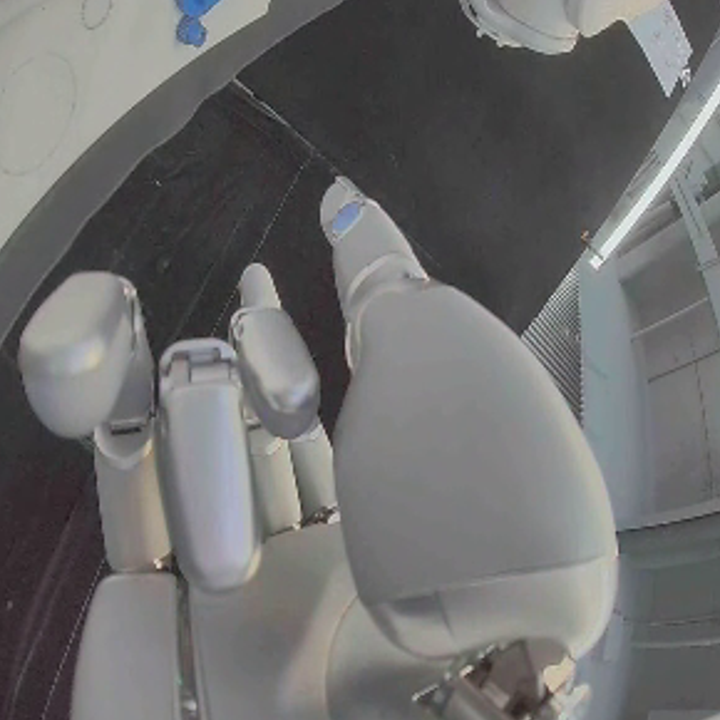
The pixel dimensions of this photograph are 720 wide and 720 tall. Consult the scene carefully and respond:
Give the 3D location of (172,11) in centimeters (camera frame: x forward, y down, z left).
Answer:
(17.4, -21.1, 14.6)

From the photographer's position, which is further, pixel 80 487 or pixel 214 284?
pixel 214 284

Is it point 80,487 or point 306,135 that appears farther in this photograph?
point 306,135

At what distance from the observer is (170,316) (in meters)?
0.676

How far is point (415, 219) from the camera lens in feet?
3.160

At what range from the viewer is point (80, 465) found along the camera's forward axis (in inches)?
20.92

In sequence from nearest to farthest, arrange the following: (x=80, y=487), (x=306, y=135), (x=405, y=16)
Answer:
(x=80, y=487) → (x=405, y=16) → (x=306, y=135)

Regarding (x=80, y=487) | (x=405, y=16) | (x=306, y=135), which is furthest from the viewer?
(x=306, y=135)

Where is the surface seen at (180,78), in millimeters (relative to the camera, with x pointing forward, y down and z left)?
(245, -212, 174)

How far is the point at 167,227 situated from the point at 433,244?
0.753 m

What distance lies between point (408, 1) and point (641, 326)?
2.712 m

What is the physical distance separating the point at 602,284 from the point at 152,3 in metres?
2.686

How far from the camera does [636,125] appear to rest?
762 mm

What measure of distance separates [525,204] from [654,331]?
217.8cm

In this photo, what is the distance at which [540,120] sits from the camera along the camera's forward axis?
2.605 ft

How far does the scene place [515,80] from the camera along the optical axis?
74.3 centimetres

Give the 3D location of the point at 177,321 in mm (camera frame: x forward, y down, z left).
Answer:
(685, -63, 411)

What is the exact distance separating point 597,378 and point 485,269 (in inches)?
46.64

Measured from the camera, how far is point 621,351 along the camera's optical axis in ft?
6.429

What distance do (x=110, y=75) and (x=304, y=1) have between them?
1.208 ft

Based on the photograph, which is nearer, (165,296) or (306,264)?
(165,296)

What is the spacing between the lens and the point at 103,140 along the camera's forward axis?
0.193m

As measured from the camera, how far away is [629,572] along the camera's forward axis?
1.380 metres
